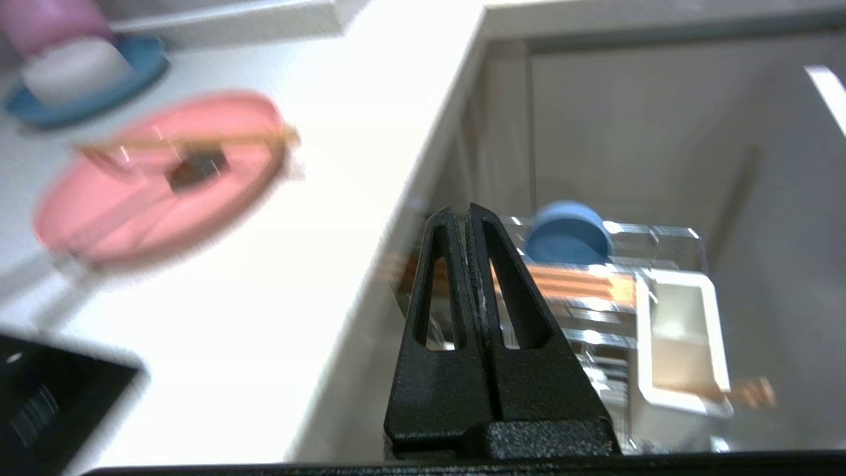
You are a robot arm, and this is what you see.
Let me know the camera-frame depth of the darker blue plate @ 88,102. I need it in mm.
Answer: 524 millimeters
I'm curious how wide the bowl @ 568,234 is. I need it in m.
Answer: 0.101 meters
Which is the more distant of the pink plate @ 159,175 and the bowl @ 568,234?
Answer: the bowl
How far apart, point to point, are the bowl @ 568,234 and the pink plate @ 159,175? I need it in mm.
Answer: 454 millimeters
